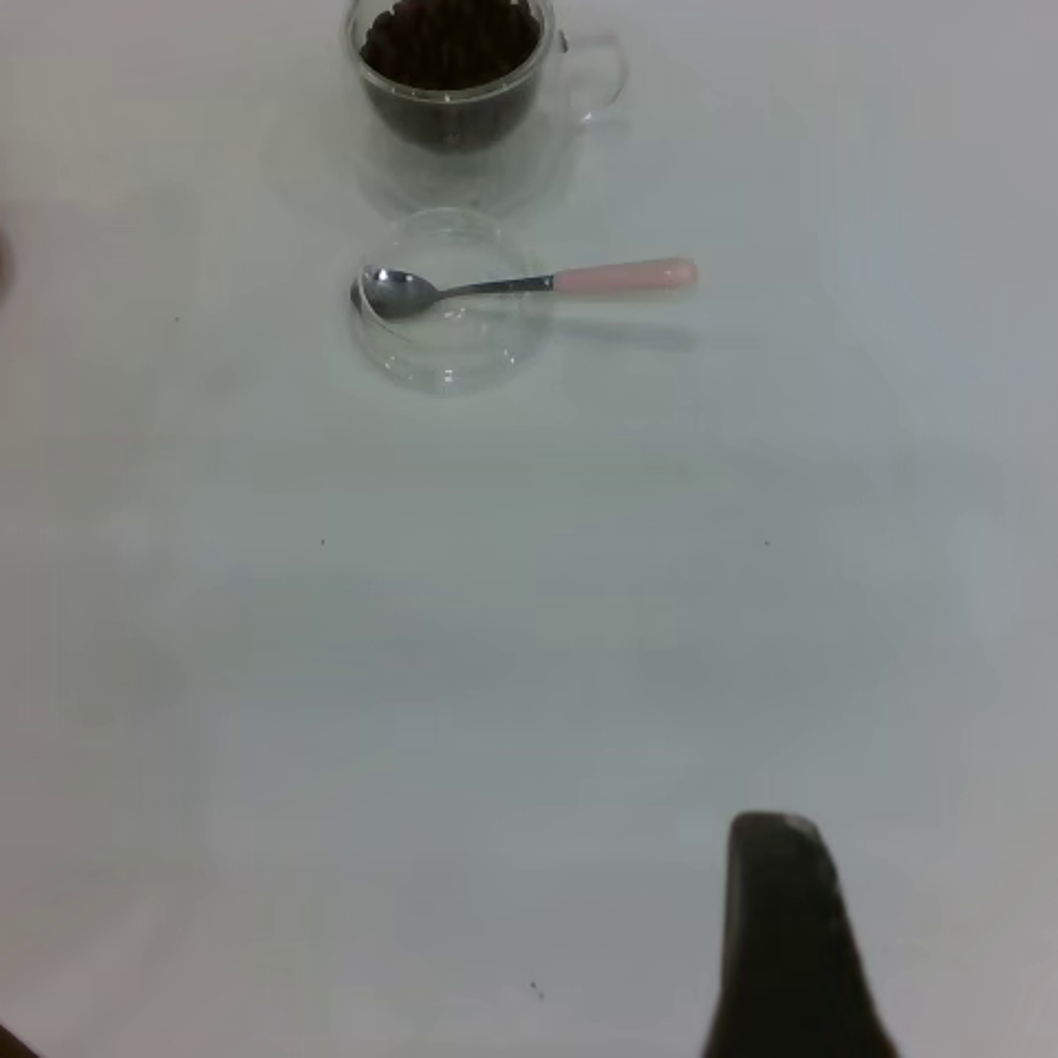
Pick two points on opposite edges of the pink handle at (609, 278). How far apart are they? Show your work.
Physical span ≈ 6.1 cm
Edges: (554, 284), (694, 271)
Span in pixels = √((694 - 554)² + (284 - 271)²) = 141 px
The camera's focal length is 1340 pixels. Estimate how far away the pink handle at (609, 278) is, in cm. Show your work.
Distance from the camera = focal length · physical span / span in pixels = 1340 · 6.1 / 141 = 58.0 cm
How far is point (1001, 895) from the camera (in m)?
0.462
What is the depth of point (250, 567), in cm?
53.2
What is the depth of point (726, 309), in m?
0.589
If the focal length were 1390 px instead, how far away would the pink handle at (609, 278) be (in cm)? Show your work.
Distance from the camera = focal length · physical span / span in pixels = 1390 · 6.1 / 141 = 60.1 cm
